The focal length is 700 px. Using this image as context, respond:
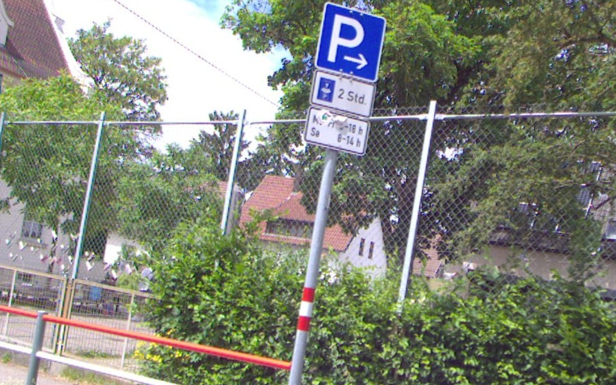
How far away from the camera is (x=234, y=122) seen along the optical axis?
7989 mm

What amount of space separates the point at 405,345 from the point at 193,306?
7.85 feet

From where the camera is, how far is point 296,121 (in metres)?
7.48

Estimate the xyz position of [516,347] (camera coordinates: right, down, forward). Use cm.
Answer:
(174, 123, 559)

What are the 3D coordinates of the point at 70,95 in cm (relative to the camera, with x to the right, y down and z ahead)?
(-687, -263, 2117)

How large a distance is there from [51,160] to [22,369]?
1221 centimetres

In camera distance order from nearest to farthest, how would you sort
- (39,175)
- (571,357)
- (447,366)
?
(571,357)
(447,366)
(39,175)

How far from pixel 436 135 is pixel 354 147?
2.18 m

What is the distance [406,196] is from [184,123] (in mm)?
14021

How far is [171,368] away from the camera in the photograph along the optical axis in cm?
743

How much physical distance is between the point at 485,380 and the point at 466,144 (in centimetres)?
319

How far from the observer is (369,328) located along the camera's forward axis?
6.10 m

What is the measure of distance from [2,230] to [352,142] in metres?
31.4

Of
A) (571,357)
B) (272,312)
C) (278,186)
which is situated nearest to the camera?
(571,357)

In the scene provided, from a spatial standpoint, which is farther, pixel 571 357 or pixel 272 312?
pixel 272 312

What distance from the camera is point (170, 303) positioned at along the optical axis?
7.84m

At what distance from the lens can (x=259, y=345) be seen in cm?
676

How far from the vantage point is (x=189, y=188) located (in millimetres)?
26259

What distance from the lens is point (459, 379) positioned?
5792 millimetres

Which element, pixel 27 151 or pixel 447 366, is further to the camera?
pixel 27 151

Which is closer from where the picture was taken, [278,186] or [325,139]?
[325,139]

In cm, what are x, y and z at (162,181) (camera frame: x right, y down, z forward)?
(-527, -32, 2589)

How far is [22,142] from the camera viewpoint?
66.8 feet
